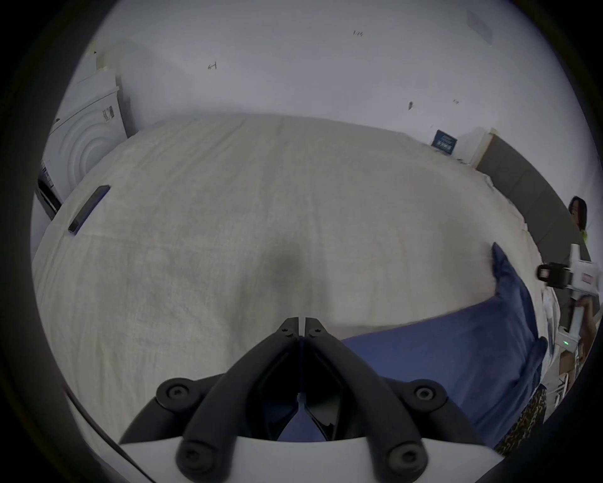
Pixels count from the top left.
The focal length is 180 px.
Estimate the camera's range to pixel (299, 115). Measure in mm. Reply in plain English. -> Around 722 mm.
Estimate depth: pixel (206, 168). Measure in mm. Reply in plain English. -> That's 311 mm.
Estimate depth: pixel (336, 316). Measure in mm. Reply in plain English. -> About 175 mm from the camera.
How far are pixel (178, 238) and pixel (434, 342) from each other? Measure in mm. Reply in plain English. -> About 360 mm, straight-line.
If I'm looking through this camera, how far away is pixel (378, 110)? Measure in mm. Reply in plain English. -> 667 mm or so.
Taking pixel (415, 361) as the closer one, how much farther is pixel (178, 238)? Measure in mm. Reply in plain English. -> My estimate is 65 mm.
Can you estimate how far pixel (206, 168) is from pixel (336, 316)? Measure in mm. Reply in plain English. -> 355 mm or so.
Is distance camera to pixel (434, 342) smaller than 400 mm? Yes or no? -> Yes.
